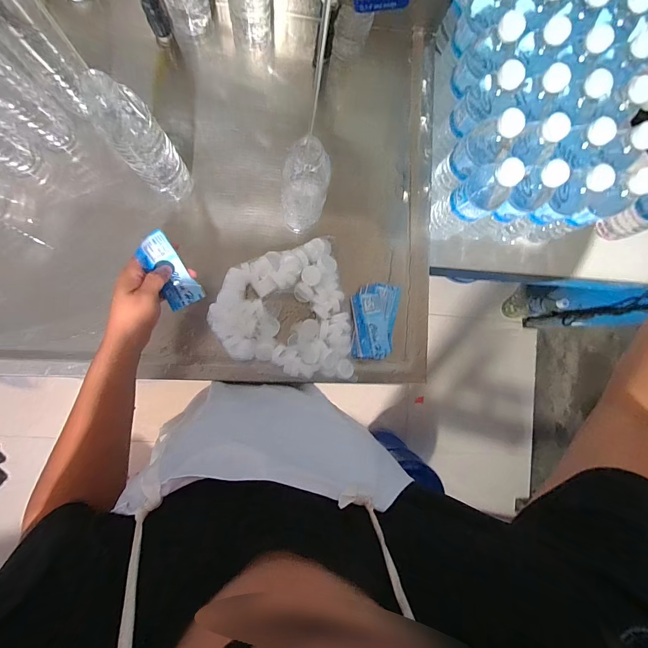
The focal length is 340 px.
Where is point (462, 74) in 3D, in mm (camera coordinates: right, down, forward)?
(202, -365, 492)

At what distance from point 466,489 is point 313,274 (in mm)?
1376

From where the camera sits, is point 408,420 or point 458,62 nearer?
point 458,62

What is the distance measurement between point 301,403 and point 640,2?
74.1 centimetres

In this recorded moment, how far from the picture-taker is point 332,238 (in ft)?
1.806

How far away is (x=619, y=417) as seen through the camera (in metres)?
0.322

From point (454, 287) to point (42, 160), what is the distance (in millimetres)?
1318

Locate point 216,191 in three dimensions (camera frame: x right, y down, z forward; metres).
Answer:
(-0.173, -0.213, 0.540)

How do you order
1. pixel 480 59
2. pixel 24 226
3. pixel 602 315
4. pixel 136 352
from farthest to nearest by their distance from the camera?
pixel 602 315 > pixel 24 226 > pixel 480 59 > pixel 136 352

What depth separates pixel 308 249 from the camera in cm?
52.2

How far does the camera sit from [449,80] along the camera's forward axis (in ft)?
1.732

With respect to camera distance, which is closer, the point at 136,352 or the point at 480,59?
the point at 136,352

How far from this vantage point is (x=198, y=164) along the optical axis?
0.530 m

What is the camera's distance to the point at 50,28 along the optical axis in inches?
15.83

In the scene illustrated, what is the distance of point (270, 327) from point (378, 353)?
17.8 centimetres

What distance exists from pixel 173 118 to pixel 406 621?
0.675 m

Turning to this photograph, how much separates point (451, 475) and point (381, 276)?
4.082ft

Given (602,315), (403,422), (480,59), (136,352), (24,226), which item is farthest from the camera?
(403,422)

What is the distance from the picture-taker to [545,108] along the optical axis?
44.8cm

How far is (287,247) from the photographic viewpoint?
0.563 metres

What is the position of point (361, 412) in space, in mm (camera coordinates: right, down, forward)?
(157, 374, 1414)

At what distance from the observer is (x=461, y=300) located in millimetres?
1420

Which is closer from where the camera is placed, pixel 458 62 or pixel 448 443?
pixel 458 62
